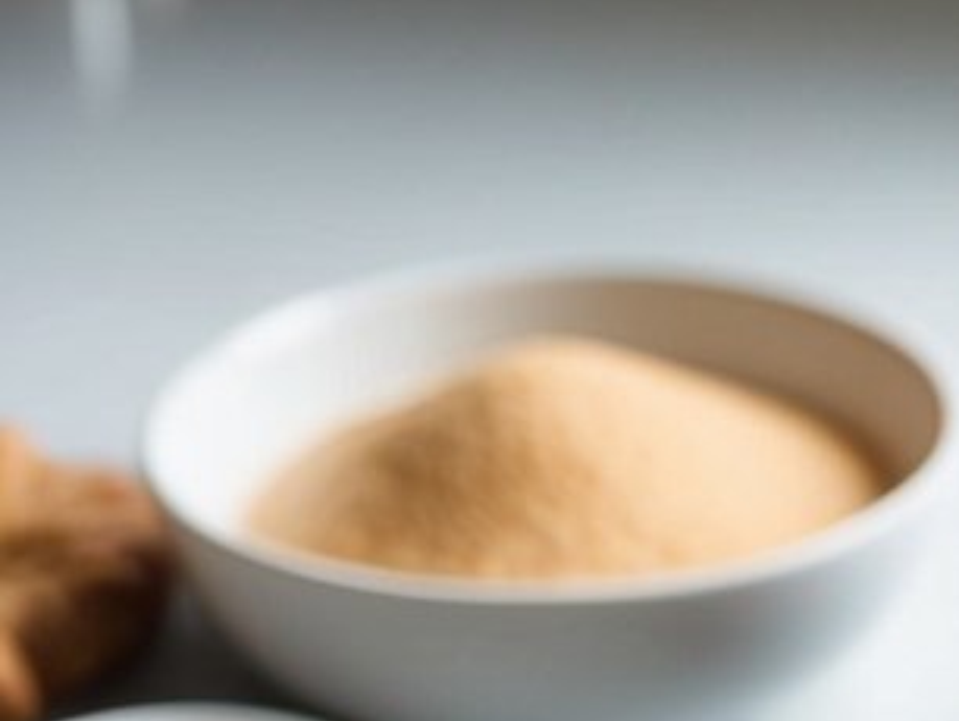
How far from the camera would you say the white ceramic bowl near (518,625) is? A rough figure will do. 1.08 m.
